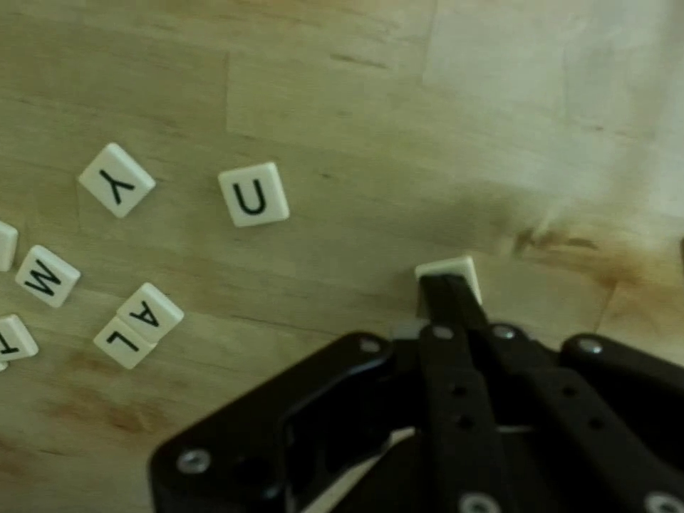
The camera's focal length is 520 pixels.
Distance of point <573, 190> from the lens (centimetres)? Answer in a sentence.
It's roughly 15.5 cm from the lens.

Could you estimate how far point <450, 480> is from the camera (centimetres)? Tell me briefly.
Depth: 7.2 cm.

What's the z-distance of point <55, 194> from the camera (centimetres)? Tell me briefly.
18.2 cm.

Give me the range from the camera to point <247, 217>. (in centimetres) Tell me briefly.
Estimated at 17.0 cm.

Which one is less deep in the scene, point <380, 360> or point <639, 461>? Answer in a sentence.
Point <639, 461> is in front.

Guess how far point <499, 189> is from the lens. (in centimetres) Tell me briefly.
Estimated at 15.8 cm.

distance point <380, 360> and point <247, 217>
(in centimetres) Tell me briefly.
Approximately 7.6 cm.

